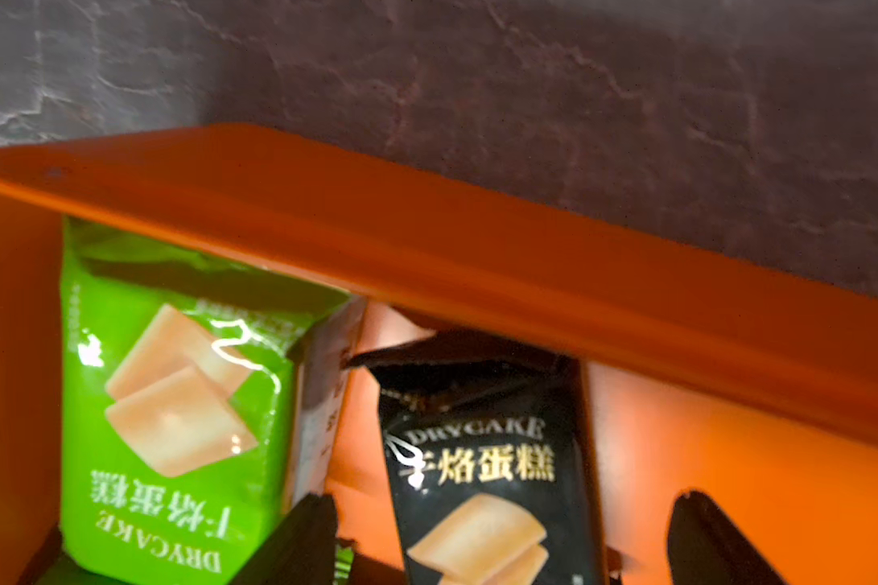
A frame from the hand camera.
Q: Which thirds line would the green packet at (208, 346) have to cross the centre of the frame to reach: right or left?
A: right
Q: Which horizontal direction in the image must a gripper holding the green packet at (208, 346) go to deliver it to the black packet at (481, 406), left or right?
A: right
